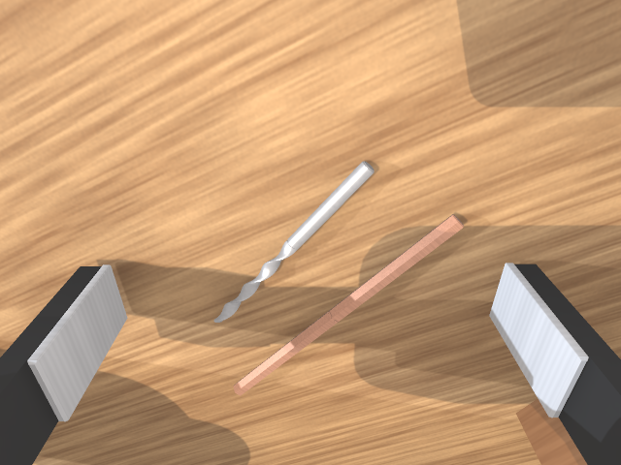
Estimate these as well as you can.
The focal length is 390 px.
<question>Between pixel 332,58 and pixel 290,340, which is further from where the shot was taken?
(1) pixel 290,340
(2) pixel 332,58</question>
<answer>1</answer>
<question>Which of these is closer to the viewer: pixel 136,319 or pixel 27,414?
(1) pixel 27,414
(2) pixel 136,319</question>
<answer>1</answer>
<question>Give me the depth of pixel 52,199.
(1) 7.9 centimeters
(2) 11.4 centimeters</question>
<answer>1</answer>
